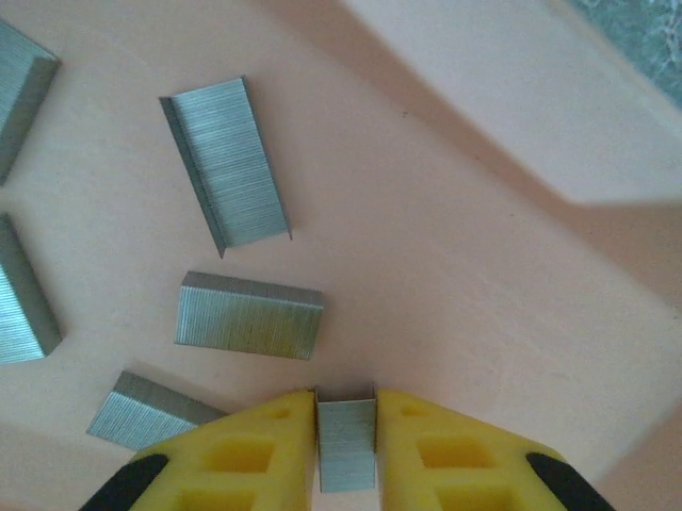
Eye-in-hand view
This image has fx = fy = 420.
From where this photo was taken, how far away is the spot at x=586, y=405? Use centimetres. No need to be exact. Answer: 10
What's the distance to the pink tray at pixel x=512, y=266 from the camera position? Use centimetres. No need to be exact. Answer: 8
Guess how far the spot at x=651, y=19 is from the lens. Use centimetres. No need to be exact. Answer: 7
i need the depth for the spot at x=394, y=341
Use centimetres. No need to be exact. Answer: 9
